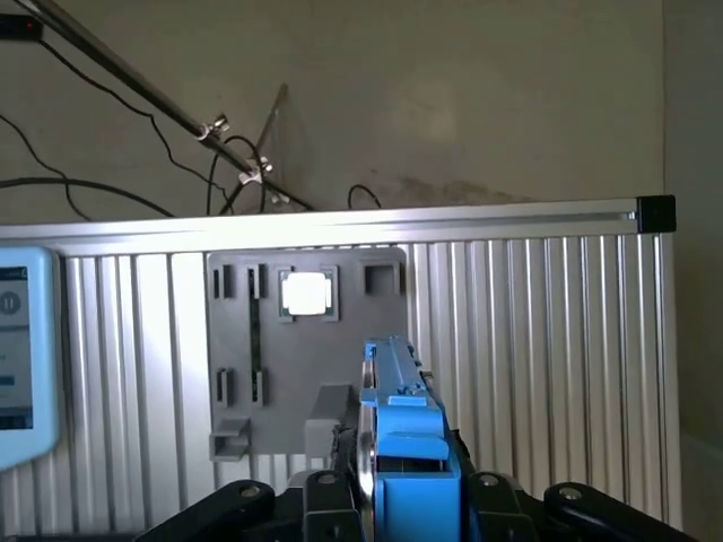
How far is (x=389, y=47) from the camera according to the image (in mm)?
1303

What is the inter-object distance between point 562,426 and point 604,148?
110.3cm

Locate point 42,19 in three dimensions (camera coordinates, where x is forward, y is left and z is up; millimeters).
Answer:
(361, 261, 210)

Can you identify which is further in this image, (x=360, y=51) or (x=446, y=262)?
(x=360, y=51)

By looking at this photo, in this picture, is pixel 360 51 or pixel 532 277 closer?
pixel 532 277

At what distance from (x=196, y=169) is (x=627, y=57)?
1316mm

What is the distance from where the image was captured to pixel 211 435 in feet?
1.425

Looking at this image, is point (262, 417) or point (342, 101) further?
point (342, 101)

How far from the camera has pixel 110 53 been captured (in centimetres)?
41.3

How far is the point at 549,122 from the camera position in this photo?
130.1 centimetres

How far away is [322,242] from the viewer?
0.473m

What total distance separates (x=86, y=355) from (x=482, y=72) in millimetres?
1261

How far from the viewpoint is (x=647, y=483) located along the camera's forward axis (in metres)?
0.474

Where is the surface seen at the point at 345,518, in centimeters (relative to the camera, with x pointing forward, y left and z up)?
(8.2, 0.3, -4.5)

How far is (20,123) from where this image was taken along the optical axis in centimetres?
131.9

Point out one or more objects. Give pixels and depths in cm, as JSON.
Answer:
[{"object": "grey fixture plate", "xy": [340, 351], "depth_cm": 46.9}, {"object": "disk", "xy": [398, 442], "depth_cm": 10.3}]

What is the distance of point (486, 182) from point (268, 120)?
2.098ft

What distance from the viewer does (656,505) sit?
0.474m
